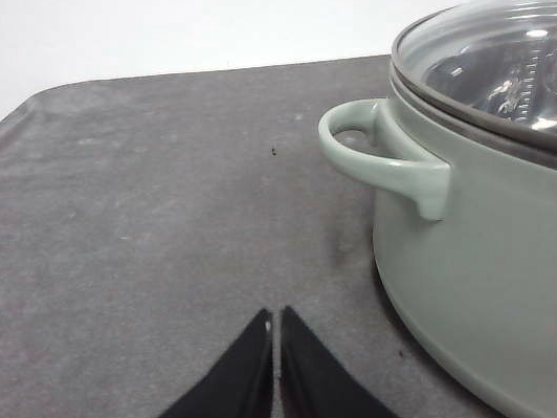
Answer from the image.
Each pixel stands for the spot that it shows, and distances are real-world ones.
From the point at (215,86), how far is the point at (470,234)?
Around 565 mm.
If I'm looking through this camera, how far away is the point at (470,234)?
Around 176 mm.
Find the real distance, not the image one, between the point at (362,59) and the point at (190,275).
Around 518 mm.
